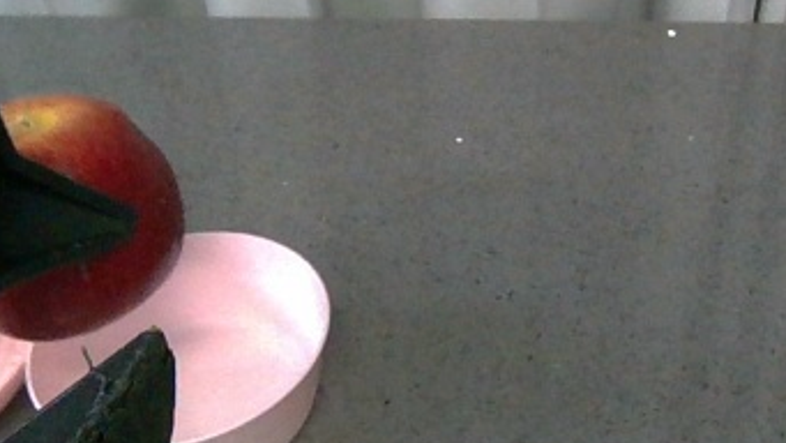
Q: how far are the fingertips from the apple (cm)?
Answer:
About 24 cm.
